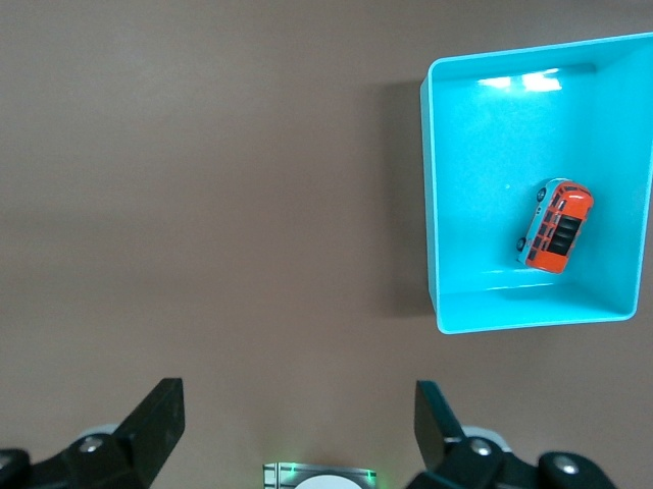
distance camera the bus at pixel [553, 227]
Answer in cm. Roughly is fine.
Around 50 centimeters

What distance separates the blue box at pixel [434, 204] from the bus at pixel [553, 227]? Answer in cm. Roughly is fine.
Around 18 centimeters

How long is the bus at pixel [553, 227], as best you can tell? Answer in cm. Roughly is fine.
Around 12 centimeters

